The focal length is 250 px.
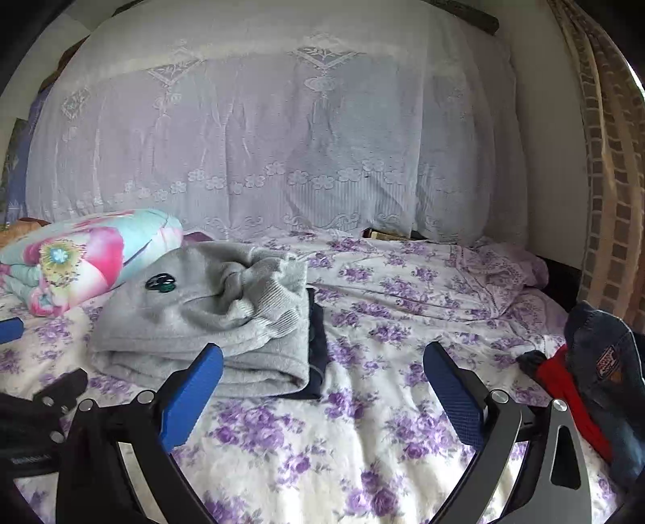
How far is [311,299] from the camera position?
13.65 inches

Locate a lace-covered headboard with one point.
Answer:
(282, 153)

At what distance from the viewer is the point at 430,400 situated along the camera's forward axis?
8.84 inches

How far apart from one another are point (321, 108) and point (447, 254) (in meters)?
0.473

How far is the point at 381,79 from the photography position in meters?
0.492

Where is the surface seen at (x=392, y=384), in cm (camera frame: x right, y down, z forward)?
(7.7, 12.4, 25.4)

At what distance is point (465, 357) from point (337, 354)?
7.76 inches

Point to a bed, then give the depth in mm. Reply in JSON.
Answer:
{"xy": [403, 290], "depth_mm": 457}

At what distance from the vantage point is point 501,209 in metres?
0.585

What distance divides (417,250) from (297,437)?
1.562ft

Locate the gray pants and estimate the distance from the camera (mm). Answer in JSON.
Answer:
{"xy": [202, 315], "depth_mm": 196}

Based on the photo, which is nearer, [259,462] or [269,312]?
[259,462]

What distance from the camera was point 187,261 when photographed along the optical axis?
283mm

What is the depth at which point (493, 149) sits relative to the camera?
1.777 feet

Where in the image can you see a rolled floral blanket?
[84, 258]

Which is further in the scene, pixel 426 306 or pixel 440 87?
pixel 440 87

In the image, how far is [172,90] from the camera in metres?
0.458

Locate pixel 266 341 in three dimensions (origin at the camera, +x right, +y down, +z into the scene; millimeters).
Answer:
(-53, 60, 215)

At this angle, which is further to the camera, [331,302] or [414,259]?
[414,259]

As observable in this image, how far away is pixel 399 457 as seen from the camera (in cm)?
15.6

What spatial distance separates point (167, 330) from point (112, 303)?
0.104 metres
